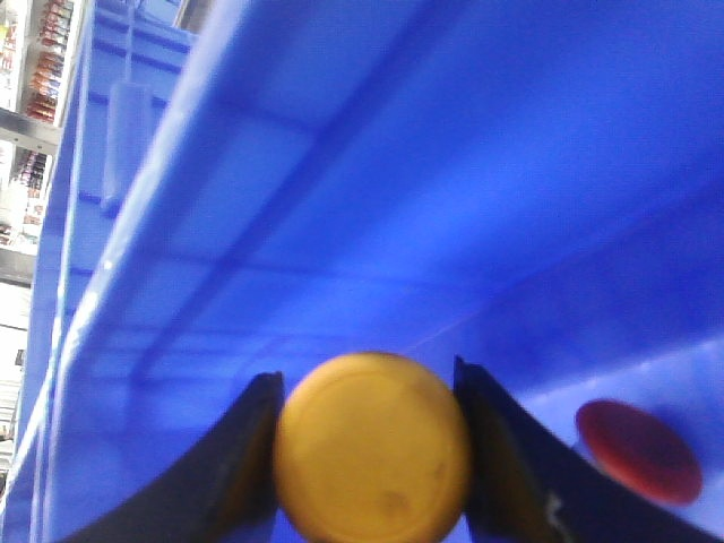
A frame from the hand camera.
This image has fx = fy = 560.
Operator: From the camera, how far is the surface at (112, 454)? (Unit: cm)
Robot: 25.8 cm
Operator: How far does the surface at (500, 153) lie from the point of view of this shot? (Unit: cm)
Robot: 15.3 cm
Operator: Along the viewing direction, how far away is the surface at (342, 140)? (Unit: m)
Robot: 0.139 m
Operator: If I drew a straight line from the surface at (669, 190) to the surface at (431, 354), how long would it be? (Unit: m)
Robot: 0.142 m
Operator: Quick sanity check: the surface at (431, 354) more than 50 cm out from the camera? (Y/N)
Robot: N
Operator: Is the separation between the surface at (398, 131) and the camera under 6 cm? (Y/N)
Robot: N
